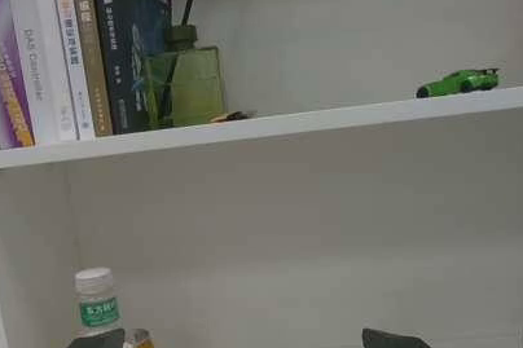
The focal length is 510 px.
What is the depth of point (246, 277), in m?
0.76
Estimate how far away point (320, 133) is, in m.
0.71
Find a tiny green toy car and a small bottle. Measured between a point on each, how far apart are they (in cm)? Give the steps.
Tiny green toy car: at (465, 82), depth ≈ 50.2 cm
Small bottle: at (100, 317), depth ≈ 54.9 cm
Difference in the image plane ≈ 44.4 cm
Depth difference = 54.9 − 50.2 = 4.7 cm
Total distance = √(difference in the image plane² + depth difference²) = √(44.4² + 4.7²) = 44.6 cm
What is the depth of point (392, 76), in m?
0.69
